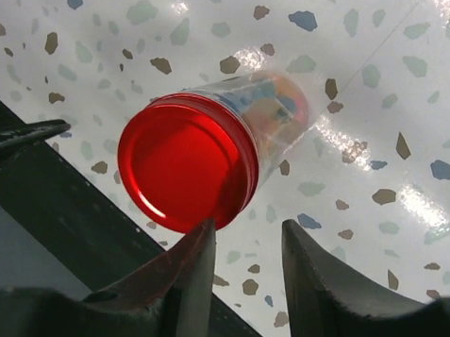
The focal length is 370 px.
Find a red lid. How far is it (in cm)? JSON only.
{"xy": [188, 157], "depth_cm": 15.5}
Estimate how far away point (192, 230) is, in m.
0.13
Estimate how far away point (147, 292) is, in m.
0.08
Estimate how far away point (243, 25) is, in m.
0.26
